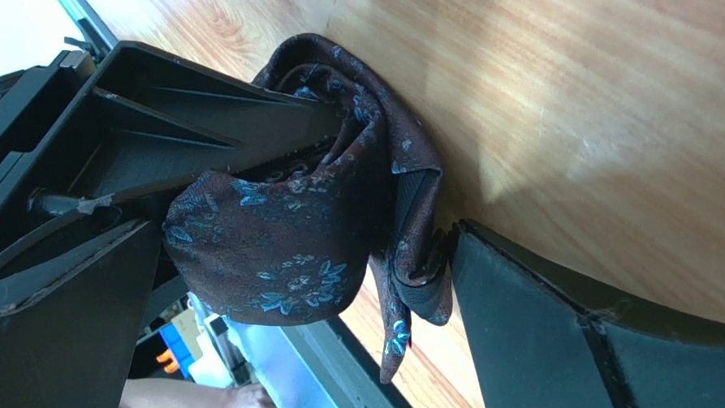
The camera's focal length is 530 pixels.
What's the camera depth reading for the spot at pixel (90, 95)? [cm] Number only.
14.8
Give me the depth of the spot at pixel (127, 373). [cm] Number only.
13.1
what is distance of the spot at pixel (396, 74) to the camera
[cm] Number only.
15.0
Less than 25 cm between the lens and the spot at pixel (630, 164)? (yes/no)
yes
Tell me the distance between the camera and the spot at pixel (710, 230). [cm] Number only.
10.0
